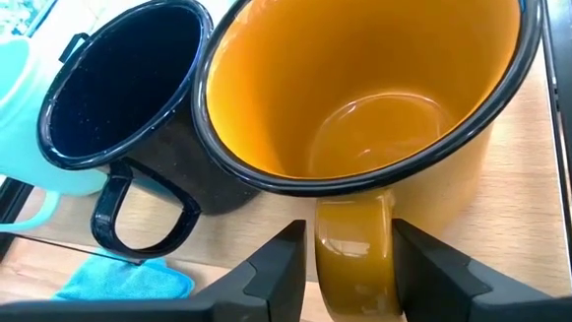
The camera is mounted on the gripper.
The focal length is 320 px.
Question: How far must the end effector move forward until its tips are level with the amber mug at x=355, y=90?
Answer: 73 millimeters

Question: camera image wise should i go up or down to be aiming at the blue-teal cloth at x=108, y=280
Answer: down

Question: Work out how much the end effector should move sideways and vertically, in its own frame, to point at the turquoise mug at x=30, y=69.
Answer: left: 180 millimeters, up: 50 millimeters

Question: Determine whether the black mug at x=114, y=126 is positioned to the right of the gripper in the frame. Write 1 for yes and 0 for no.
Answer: 0

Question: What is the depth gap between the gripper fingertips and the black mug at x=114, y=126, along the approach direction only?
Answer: 94 millimeters

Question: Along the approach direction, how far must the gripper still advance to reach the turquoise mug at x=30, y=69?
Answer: 99 millimeters

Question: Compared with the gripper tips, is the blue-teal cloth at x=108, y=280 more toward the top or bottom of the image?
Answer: bottom

